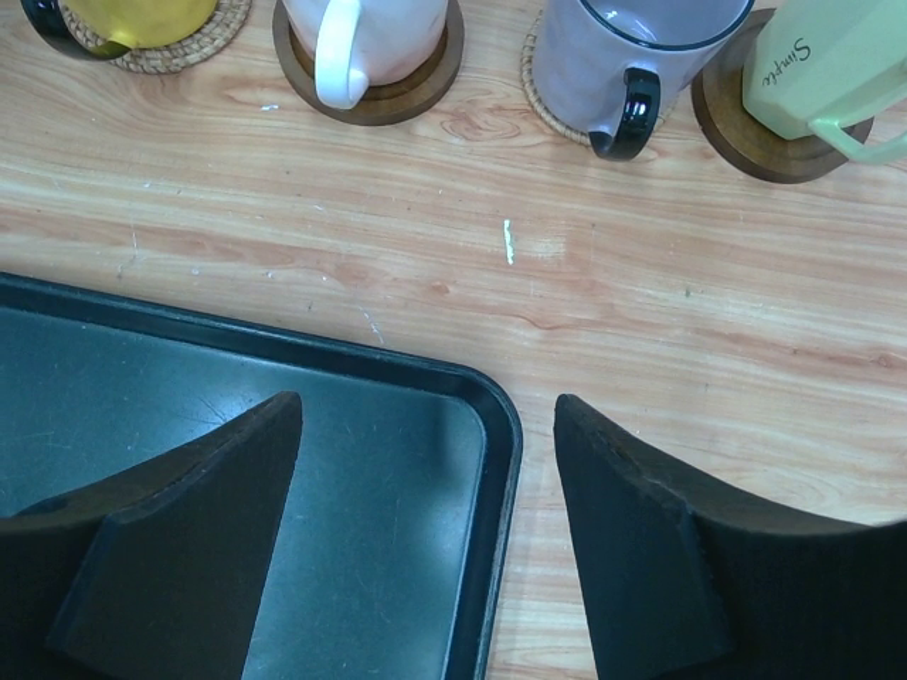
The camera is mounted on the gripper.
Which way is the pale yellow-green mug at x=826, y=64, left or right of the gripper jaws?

Right.

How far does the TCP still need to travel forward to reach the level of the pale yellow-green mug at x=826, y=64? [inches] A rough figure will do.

Estimated 7 in.

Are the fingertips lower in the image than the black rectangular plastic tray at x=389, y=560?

No.

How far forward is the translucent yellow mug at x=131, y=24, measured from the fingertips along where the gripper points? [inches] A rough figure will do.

Around 9 in forward.

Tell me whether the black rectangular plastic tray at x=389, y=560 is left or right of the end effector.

I'm going with left.

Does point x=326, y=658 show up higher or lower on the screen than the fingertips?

In the 2D image, point x=326, y=658 appears lower than the fingertips.

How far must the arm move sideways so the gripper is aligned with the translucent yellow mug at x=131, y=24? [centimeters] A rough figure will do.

I'd say 16 cm left.

